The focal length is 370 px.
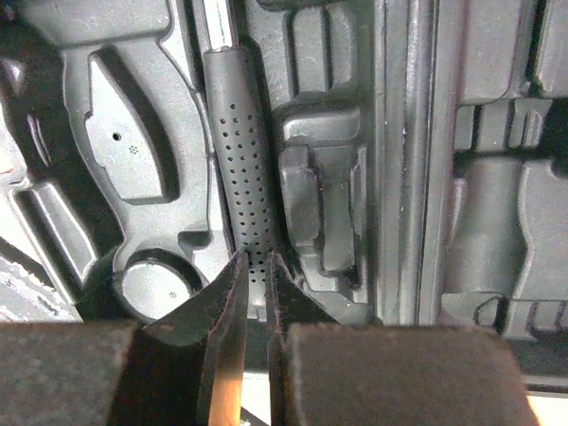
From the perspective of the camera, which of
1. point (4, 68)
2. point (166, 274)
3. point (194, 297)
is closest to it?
point (194, 297)

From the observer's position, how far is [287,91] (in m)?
0.129

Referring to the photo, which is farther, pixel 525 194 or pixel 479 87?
pixel 525 194

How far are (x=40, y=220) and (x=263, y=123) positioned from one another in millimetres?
99

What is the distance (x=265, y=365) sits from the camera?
172mm

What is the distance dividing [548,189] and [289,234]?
0.296 ft

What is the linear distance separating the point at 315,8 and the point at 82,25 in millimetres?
82

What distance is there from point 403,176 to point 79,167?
12.8 centimetres

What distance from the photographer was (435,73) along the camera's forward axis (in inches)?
4.05

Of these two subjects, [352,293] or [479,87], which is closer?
[479,87]

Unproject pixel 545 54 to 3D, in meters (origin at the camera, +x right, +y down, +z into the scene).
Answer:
(0.071, -0.043, 0.101)

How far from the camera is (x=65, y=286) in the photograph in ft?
0.516

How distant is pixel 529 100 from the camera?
0.403 ft

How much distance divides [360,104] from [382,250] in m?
0.050

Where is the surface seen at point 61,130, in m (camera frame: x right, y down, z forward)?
(-0.089, -0.033, 0.143)

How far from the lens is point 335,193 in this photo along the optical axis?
0.132m

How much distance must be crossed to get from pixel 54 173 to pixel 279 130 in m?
0.090

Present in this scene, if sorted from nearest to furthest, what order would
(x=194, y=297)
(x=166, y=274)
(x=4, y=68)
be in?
(x=194, y=297)
(x=4, y=68)
(x=166, y=274)

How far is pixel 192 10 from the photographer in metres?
0.120

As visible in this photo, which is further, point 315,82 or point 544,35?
point 315,82

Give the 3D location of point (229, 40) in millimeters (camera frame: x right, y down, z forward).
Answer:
(-17, -55, 117)

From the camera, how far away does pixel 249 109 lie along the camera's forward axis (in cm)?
12.3

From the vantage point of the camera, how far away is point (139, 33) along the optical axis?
4.99 inches
